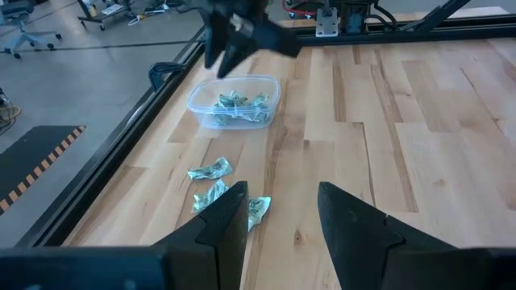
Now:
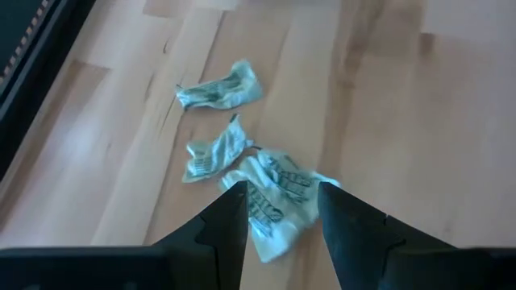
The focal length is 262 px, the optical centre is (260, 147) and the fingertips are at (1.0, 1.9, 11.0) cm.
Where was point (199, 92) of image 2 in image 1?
[200, 171]
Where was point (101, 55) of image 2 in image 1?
[142, 162]
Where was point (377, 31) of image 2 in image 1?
[285, 140]
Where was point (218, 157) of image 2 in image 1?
[211, 197]
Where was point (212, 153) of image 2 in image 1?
[207, 196]
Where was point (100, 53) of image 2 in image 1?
[142, 161]
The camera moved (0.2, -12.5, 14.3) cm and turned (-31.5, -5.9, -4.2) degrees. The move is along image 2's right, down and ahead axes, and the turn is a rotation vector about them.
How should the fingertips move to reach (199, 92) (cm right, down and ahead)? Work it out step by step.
Match in image 1: (200, 171)
Lens distortion: small
Corrected for the turn = (200, 171) rotated by (31.5, 5.9, 4.2) degrees = (227, 15)
Parallax in y = 15 - 92 = -77 px
Pixels from centre = 15 - 147 = -132 px
Depth = (focal length * move down - pixels from centre * move ahead) / parallax = (262 * (-12.5) - (-132) * 14.3) / (-77) = (-3275 - (-1887.6)) / (-77) = -1387.4 / (-77) = 18.0 cm
Right of the camera = (x - centre x) * depth / focal length = (199 - 260) * 18.0 / 262 = -4.2 cm
Down from the camera = (y - centre y) * depth / focal length = (92 - 147) * 18.0 / 262 = -3.8 cm
From the fingertips = (right, down, depth) - fingertips = (-4.2, -3.8, 18.0) - (1.0, 1.9, 11.0) = (-5.2, -5.7, 7.0) cm
Between the fingers? no
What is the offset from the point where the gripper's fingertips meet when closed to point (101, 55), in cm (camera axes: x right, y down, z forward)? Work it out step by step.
Match in image 1: (142, 162)
Lens distortion: small
Corrected for the turn = (142, 162) rotated by (31.5, 5.9, 4.2) degrees = (165, 0)
Parallax in x = 165 - 101 = 64 px
Pixels from centre = 165 - 260 = -95 px
Depth = (focal length * move right - pixels from centre * move ahead) / parallax = (262 * 0.2 - (-95) * 14.3) / 64 = (52.4 - (-1358.5)) / 64 = 1410.9 / 64 = 22.0 cm
Right of the camera ~ -13.5 cm
Down from the camera ~ -7.8 cm
From the fingertips = (right, down, depth) - fingertips = (-13.5, -7.8, 22.0) - (1.0, 1.9, 11.0) = (-14.5, -9.7, 11.0) cm
Between the fingers? no
